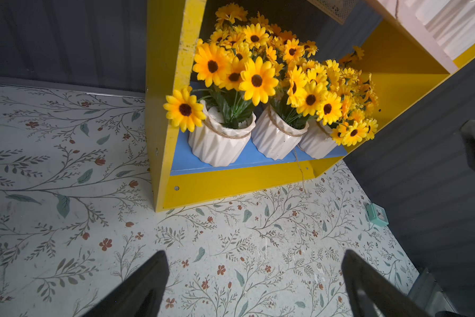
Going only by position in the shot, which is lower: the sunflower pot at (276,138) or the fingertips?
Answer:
the fingertips
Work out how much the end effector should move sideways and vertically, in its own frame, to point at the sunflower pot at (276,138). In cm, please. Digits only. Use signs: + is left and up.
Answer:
-4.0, -2.9
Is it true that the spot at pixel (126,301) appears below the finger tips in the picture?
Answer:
yes
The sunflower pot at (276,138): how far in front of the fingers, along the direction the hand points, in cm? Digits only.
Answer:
24.0
